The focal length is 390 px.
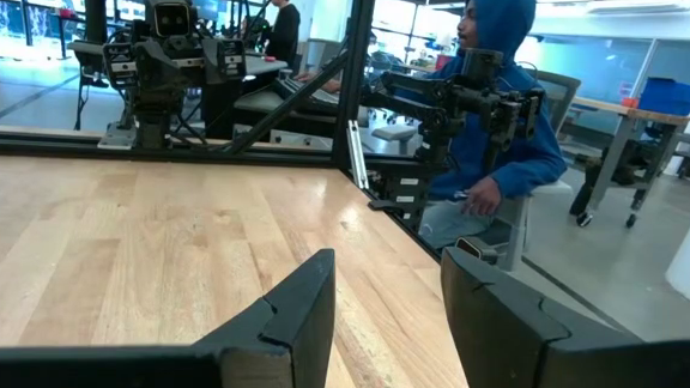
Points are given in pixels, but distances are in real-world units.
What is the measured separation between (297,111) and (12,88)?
461.0 centimetres

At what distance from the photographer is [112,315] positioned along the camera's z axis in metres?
0.333

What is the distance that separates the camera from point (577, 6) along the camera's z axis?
465.8cm

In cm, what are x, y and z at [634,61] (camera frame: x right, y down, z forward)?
(337.6, -154.5, 443.7)

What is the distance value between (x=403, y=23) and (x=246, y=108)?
404.0 centimetres

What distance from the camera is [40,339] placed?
11.78 inches

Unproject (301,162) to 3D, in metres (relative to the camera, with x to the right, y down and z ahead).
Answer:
(-0.091, -0.066, 0.814)

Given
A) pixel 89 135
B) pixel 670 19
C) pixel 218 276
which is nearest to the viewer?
pixel 218 276

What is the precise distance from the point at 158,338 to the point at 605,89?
219.64 inches

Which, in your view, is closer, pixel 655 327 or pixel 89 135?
pixel 89 135

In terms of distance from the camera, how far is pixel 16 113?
130.20 inches

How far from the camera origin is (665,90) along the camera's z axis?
280.8cm

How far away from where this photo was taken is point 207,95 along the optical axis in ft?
3.450

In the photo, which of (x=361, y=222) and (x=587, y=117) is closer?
(x=361, y=222)

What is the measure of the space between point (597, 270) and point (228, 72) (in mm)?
2653

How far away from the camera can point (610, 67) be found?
4571 millimetres

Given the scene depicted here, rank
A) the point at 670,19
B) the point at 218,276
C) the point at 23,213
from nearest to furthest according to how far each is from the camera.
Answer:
the point at 218,276 < the point at 23,213 < the point at 670,19

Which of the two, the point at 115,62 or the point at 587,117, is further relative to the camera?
the point at 587,117

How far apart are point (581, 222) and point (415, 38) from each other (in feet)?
9.150

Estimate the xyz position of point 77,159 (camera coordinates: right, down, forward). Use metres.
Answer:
(-0.439, -0.056, 0.635)

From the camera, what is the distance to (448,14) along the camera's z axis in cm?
457.6

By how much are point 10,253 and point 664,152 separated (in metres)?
4.158

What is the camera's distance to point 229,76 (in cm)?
55.3
